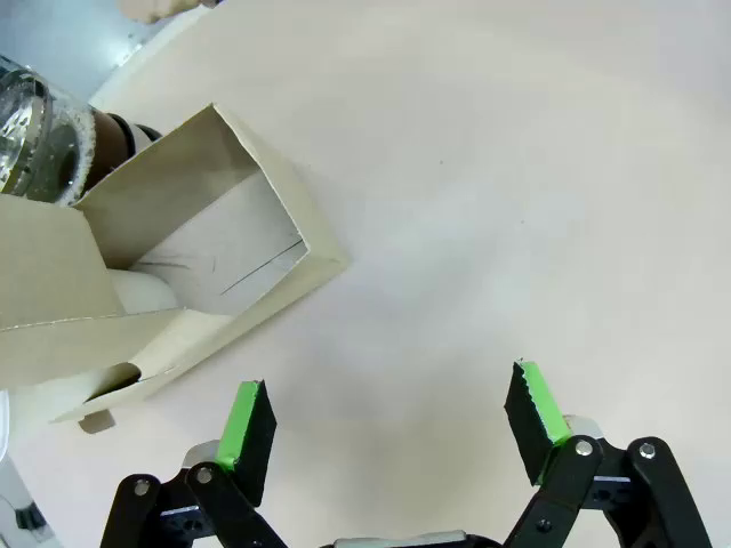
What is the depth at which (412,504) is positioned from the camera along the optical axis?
227mm

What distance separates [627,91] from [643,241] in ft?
0.34

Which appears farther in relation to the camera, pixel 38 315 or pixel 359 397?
pixel 359 397

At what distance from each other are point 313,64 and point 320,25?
0.114 ft

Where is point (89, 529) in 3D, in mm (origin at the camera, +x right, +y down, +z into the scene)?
(-246, 222, 262)

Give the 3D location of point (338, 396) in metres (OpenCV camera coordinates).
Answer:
(-0.016, 0.069, 0.238)

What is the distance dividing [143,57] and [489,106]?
27.8cm

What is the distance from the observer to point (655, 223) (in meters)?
0.21

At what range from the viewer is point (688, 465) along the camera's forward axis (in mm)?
201

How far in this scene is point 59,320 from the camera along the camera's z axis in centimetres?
11.2

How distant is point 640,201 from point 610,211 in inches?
0.96

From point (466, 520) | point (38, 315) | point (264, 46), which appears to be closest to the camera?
point (38, 315)

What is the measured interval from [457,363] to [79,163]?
0.772ft

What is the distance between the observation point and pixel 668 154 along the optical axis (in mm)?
215

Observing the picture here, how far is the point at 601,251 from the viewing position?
0.22 metres

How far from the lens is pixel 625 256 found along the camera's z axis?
0.713ft

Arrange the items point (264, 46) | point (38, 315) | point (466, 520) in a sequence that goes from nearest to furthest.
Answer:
point (38, 315)
point (466, 520)
point (264, 46)

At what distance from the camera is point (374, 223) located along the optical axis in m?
0.24

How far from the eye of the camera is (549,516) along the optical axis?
0.223 ft

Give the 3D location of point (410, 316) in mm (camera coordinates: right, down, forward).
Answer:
(26, 21, 234)

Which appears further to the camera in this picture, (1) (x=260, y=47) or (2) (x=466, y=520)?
(1) (x=260, y=47)

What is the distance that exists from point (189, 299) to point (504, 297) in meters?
0.20

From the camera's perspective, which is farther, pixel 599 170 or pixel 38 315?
pixel 599 170
